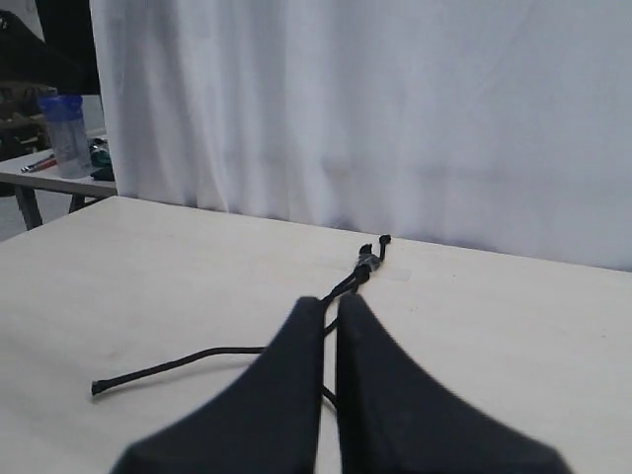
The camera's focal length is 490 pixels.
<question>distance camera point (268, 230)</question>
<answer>About 0.820 m</answer>
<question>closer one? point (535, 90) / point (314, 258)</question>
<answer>Point (535, 90)</answer>
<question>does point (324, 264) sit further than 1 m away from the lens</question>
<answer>No</answer>
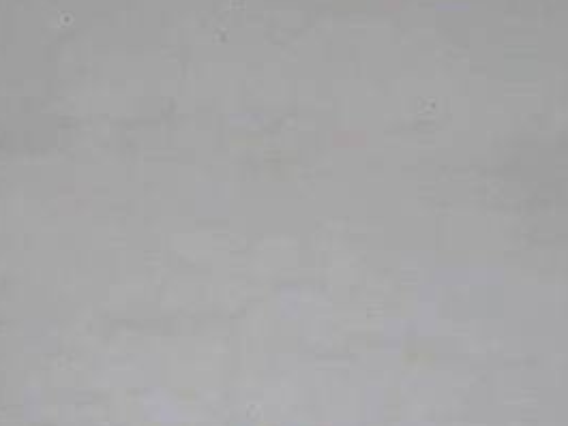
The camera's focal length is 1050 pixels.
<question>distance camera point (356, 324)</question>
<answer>About 0.261 m</answer>
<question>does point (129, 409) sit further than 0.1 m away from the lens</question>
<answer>Yes</answer>
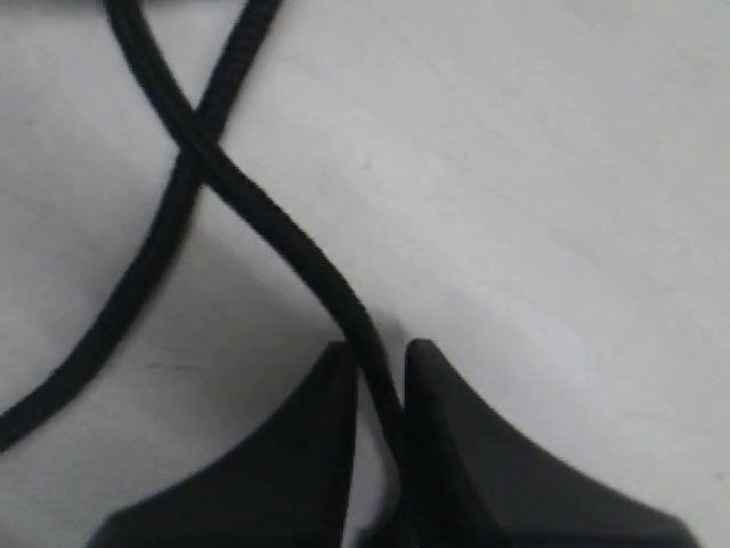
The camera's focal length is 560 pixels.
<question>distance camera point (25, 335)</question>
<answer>About 0.121 m</answer>
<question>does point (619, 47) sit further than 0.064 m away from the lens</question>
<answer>Yes</answer>
